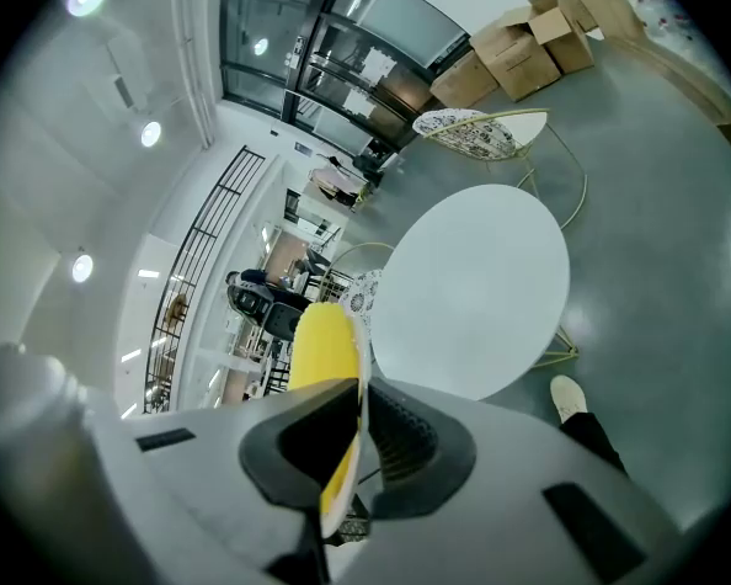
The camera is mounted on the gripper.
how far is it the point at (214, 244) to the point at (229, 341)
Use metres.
2.25
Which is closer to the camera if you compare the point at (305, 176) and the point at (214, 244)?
point at (214, 244)
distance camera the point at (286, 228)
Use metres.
5.12
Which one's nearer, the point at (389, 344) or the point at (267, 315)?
point at (389, 344)
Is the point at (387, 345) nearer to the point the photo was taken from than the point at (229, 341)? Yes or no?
yes
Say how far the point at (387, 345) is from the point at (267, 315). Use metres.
1.34
